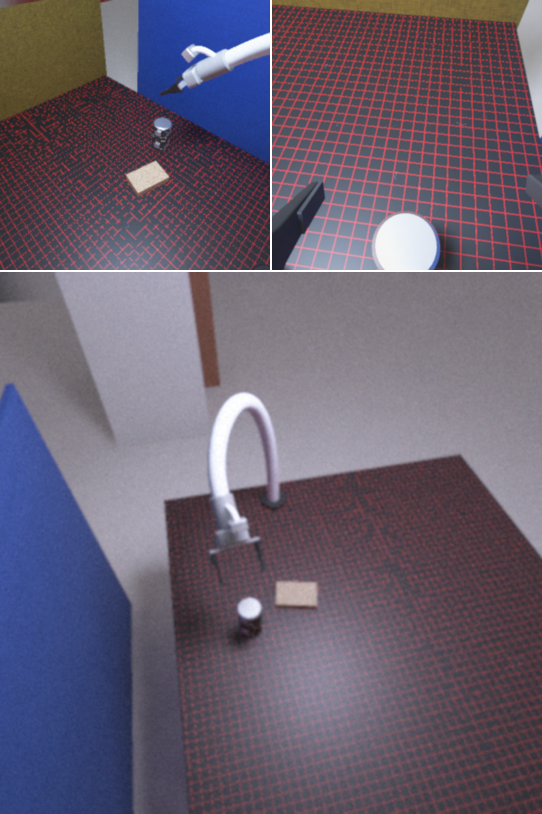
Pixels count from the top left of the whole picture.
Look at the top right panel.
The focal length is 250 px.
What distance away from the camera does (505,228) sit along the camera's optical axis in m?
0.371

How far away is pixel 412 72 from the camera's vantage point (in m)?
0.555

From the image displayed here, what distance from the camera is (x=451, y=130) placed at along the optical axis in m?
0.468

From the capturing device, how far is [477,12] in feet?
2.163

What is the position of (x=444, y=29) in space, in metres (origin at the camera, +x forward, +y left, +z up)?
(0.648, -0.095, 0.269)

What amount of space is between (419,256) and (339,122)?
0.310 meters

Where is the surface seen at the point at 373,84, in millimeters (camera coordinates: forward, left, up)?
(533, 71, 108)

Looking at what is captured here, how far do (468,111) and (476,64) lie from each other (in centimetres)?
14.3

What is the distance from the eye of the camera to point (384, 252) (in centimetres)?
23.6

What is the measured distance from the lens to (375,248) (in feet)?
0.781

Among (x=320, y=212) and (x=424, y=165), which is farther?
(x=424, y=165)

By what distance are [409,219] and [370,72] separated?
0.382 meters

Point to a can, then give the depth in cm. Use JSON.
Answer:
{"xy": [405, 242], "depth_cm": 24.1}

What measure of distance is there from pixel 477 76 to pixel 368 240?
399mm

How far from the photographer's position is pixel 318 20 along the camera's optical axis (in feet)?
2.183

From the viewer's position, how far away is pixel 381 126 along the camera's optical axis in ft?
1.541

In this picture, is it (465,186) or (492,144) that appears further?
(492,144)
